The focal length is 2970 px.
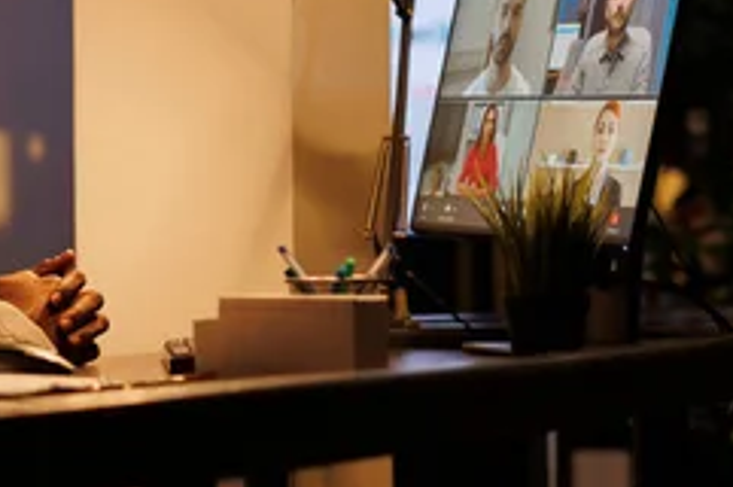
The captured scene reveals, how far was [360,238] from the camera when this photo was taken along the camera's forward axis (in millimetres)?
4489

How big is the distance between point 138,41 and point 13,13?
12.9 feet

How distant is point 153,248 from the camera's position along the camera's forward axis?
14.5 feet

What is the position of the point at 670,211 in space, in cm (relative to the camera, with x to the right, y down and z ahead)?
(80, -9, 787)

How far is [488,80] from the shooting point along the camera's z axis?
3.66 meters

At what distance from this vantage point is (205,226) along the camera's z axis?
173 inches

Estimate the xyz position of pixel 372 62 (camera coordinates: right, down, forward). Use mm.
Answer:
(10, -277, 4540)

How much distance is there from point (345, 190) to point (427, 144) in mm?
720

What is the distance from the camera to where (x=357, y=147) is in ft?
14.7

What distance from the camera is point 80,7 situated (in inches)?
175

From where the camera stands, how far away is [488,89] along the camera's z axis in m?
3.66

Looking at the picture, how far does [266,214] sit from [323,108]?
0.19m

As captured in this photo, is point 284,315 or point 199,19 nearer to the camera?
point 284,315

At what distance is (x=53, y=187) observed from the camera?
27.8ft

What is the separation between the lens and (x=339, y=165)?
4.45 metres

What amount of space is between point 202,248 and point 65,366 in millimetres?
1693

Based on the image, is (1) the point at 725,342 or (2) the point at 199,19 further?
(2) the point at 199,19

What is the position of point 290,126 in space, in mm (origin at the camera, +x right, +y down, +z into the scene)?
(-111, -172, 4362)

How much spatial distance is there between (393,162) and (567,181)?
1.94ft

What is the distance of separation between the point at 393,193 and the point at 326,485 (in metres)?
0.74
